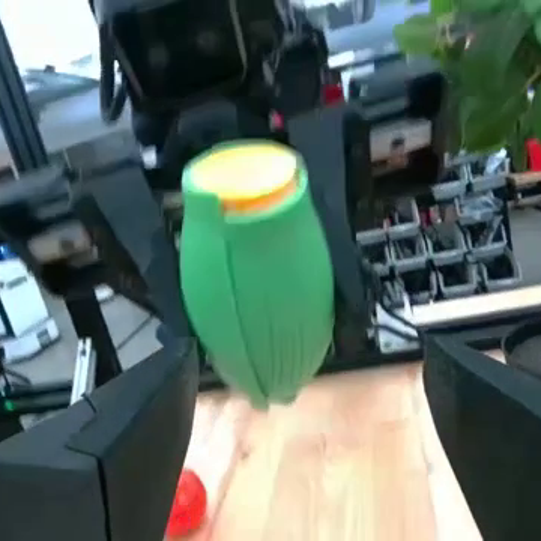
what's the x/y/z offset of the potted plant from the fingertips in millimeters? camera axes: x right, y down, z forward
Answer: (117, -130, 130)
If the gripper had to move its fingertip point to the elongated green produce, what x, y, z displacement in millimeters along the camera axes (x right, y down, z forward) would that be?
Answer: (-12, -23, 8)
